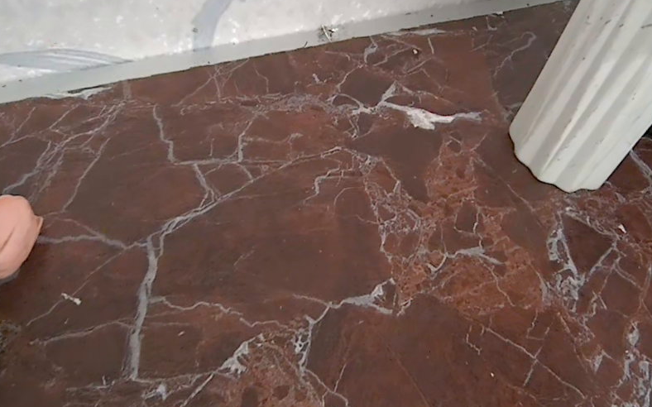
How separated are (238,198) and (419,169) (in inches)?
5.38

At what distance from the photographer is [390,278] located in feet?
1.175

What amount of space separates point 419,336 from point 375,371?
36mm

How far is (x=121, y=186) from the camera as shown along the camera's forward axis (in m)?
0.362

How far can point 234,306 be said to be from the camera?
0.329 meters

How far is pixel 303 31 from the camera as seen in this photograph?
0.516 meters

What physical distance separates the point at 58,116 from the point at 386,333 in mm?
263

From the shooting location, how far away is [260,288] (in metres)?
0.338

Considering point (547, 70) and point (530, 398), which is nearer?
point (530, 398)

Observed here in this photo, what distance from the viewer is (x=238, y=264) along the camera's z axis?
0.344 meters

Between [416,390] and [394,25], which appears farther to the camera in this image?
[394,25]

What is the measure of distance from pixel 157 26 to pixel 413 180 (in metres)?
0.237

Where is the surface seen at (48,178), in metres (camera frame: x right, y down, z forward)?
(-0.178, -0.016, 0.356)

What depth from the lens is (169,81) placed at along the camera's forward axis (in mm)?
422

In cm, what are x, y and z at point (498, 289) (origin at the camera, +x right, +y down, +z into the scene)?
(11.2, 5.1, 36.8)

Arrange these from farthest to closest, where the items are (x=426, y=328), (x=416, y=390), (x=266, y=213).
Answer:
1. (x=266, y=213)
2. (x=426, y=328)
3. (x=416, y=390)

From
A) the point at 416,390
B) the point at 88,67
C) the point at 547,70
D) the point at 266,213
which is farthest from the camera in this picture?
the point at 88,67

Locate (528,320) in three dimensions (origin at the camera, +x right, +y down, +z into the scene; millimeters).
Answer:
(127, 68, 358)

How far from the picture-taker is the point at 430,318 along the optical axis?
1.138 ft

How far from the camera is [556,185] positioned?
43.0cm

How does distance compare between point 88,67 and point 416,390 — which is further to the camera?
point 88,67

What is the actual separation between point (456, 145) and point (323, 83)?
0.116m

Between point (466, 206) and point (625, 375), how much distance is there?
0.138 m
